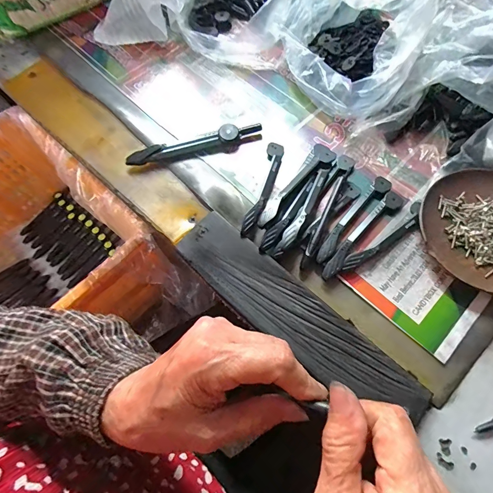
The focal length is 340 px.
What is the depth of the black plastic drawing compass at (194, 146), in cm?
33.7
